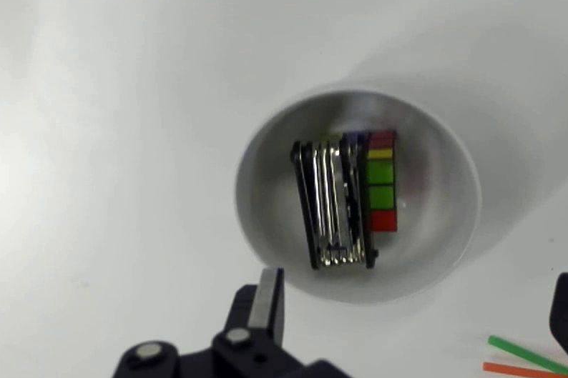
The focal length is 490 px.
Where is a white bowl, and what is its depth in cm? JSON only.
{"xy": [438, 189], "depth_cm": 35.3}
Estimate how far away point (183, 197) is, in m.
0.42
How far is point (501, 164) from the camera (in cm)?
36.0
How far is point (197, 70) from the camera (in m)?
0.36
